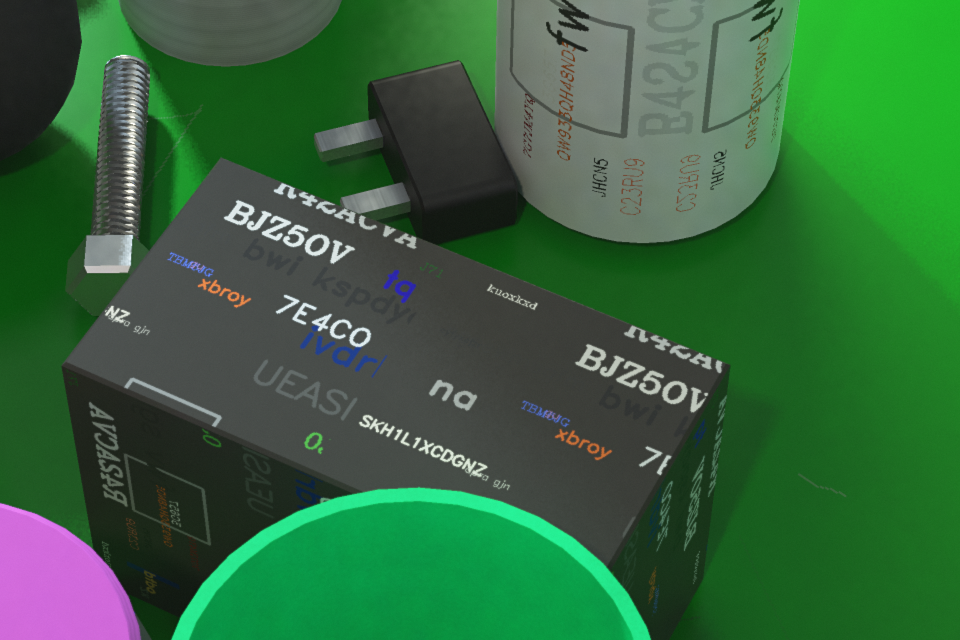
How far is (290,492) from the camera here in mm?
569

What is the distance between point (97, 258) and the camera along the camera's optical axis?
2.205 feet

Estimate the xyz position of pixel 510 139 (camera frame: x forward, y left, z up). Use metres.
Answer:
(0.694, -0.007, 0.044)

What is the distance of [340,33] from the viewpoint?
2.440 feet

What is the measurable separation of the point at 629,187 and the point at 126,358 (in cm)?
15.2

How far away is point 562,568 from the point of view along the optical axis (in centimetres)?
52.8

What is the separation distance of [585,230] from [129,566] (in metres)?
0.144

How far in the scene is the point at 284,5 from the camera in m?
0.725

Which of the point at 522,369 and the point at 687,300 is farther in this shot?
the point at 687,300

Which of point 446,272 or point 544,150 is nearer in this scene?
point 446,272

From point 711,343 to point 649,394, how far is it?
11.3 cm

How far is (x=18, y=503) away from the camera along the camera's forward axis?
0.652 metres

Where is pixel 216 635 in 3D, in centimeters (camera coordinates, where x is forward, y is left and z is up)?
(52.4, 4.8, -5.8)

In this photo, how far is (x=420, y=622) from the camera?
55.5cm

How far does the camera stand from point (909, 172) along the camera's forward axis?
0.716 meters

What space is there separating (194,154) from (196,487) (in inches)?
6.01

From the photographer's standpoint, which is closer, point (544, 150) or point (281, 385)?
point (281, 385)
